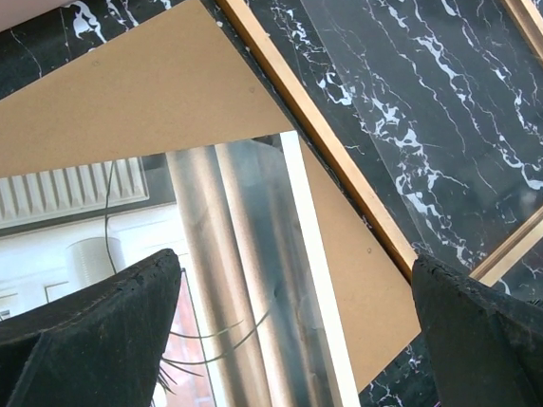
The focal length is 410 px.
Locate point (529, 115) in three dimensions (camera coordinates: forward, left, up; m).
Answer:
(0.479, -0.316, 0.108)

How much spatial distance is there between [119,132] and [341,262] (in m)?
0.24

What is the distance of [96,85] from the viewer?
1.231 feet

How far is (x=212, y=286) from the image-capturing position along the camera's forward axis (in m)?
0.38

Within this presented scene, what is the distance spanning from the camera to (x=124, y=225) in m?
0.37

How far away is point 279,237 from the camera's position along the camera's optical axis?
1.286 feet

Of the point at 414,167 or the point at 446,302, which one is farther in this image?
the point at 414,167

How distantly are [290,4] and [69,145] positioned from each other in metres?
0.26

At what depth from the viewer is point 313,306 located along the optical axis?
39.0 centimetres

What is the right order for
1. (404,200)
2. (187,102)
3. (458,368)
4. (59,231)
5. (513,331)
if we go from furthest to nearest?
(404,200) > (187,102) > (59,231) > (458,368) > (513,331)

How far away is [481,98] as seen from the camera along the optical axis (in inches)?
18.35

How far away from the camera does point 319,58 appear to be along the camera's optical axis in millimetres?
429

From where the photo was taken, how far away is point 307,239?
0.40 metres

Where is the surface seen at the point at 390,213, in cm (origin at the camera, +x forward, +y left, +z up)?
(42.4, -12.6, -1.1)

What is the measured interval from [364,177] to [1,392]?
0.37m

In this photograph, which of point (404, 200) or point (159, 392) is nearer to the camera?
point (159, 392)

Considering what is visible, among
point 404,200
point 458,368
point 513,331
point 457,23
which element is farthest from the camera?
point 457,23

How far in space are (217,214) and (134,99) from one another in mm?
129

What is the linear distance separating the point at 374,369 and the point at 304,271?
0.395 feet

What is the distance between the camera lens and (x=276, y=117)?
40.5 cm

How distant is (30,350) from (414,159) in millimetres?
422

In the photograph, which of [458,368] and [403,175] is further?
[403,175]

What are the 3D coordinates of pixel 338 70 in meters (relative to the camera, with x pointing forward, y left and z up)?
(0.432, -0.071, 0.140)
